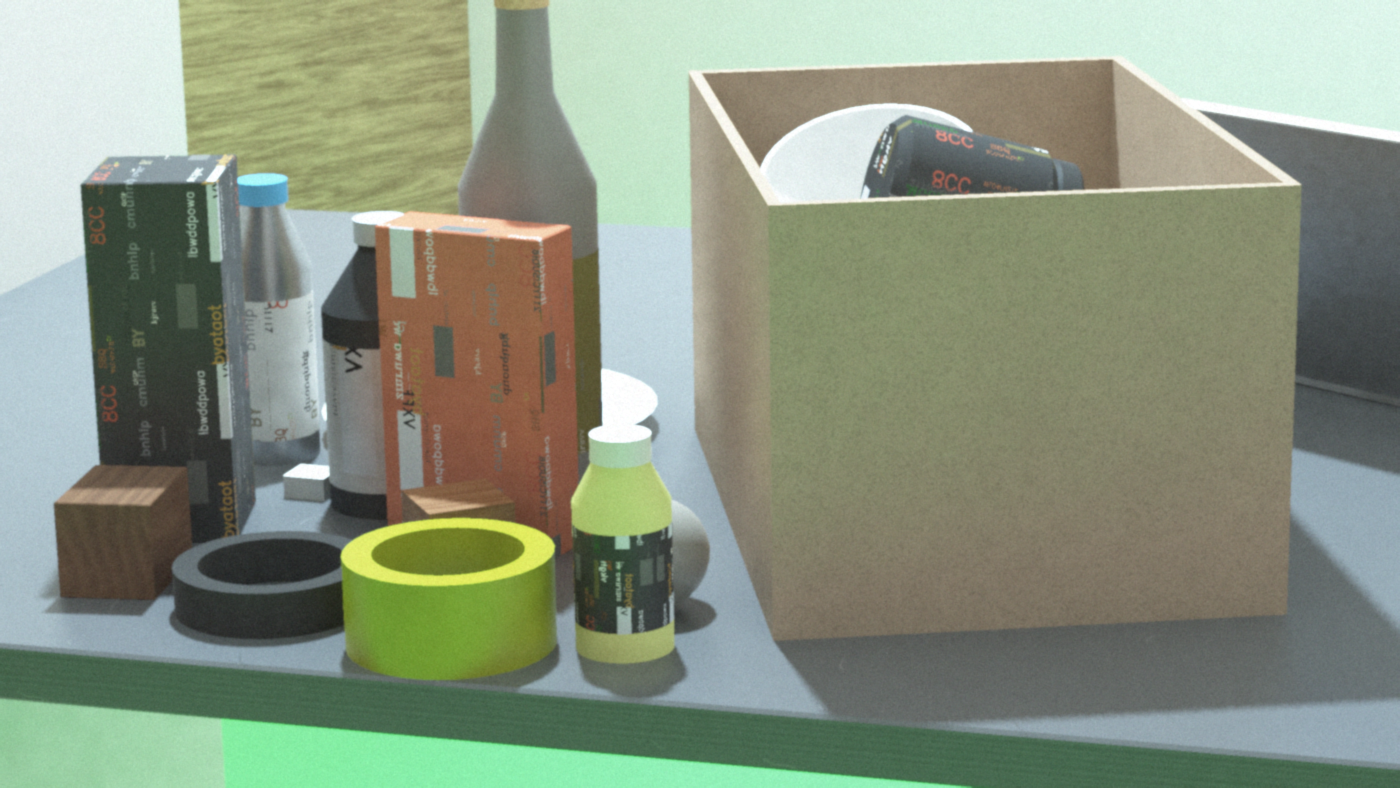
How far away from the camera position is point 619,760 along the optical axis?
377.8 cm

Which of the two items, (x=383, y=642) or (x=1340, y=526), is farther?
(x=1340, y=526)

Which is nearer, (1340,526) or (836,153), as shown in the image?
(1340,526)

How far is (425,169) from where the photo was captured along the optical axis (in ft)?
19.824

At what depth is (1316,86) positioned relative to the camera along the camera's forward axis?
4896mm

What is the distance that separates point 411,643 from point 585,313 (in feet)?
0.908

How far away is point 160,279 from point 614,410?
346 mm

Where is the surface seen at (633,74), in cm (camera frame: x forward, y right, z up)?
(581.7, -12.0, 57.9)

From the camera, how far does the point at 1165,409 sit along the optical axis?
1578mm

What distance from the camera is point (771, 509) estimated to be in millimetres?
1571

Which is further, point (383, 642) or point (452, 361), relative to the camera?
point (452, 361)

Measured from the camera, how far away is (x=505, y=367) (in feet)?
5.543

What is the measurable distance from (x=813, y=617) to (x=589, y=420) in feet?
0.770

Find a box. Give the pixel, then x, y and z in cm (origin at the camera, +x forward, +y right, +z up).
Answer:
(480, 362), at (169.5, -11.6, 1.7)

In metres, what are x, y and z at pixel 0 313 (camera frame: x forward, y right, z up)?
(2.266, -0.493, 0.057)

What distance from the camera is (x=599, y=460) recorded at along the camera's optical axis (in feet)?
5.076

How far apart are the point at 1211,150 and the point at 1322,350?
0.330 m

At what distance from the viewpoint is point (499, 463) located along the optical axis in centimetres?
170.6
